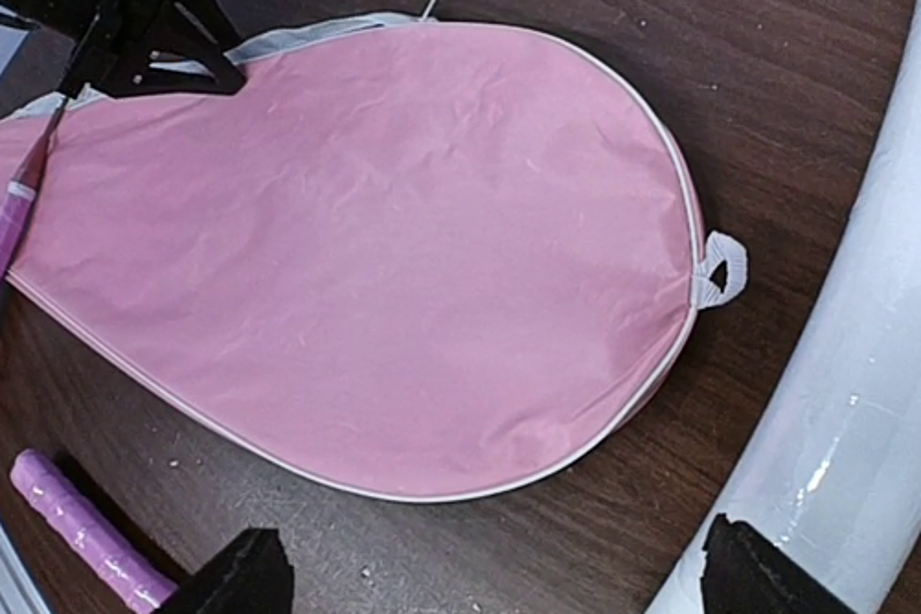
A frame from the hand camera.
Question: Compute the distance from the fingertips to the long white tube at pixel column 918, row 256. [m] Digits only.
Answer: 0.155

